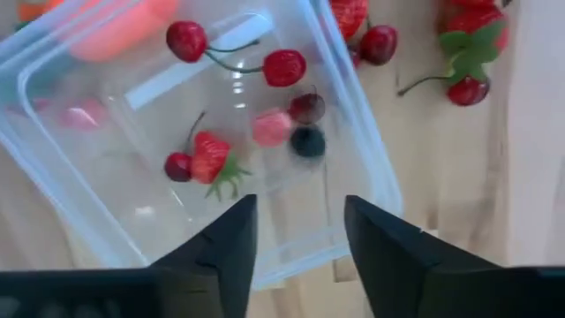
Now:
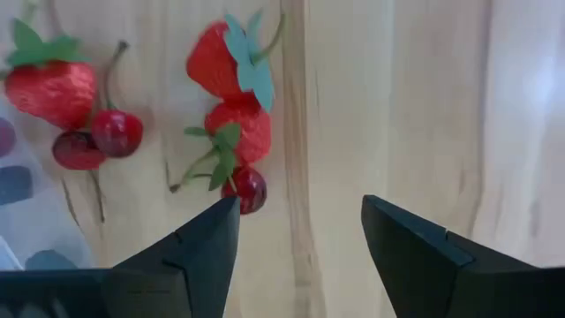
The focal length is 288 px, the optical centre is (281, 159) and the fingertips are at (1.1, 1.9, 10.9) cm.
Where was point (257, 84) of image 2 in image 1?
out of view
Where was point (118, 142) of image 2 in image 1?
[384, 51]
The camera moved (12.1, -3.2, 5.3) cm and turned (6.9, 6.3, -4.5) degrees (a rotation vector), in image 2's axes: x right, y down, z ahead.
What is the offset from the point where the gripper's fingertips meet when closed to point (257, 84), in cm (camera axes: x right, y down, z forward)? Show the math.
Match in image 1: out of view, so can't triangulate
Estimated depth ~ 12.6 cm
Right of the camera = (x - centre x) * depth / focal length = (257 - 281) * 12.6 / 288 = -1.0 cm
Down from the camera = (y - centre y) * depth / focal length = (84 - 159) * 12.6 / 288 = -3.3 cm
From the fingertips = (right, down, depth) - fingertips = (-1.0, -3.3, 12.6) - (1.1, 1.9, 10.9) = (-2.1, -5.2, 1.7) cm
Would closing now pinch that exact spot? no
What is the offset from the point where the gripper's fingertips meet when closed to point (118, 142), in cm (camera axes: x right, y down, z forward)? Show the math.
Match in image 1: (384, 51)
Lens distortion: small
Corrected for the turn = (384, 51) rotated by (-6.9, -6.3, 4.5) degrees = (353, 98)
Parallax in x = 353 - 118 = 235 px
Pixels from centre = 353 - 281 = 72 px
Depth = (focal length * move right - pixels from centre * move ahead) / parallax = (288 * 12.1 - 72 * 5.3) / 235 = (3484.8 - 381.6) / 235 = 3103.2 / 235 = 13.2 cm
Right of the camera = (x - centre x) * depth / focal length = (118 - 281) * 13.2 / 288 = -7.5 cm
Down from the camera = (y - centre y) * depth / focal length = (142 - 159) * 13.2 / 288 = -0.8 cm
From the fingertips = (right, down, depth) - fingertips = (-7.5, -0.8, 13.2) - (1.1, 1.9, 10.9) = (-8.6, -2.7, 2.3) cm
Would closing now pinch that exact spot? no
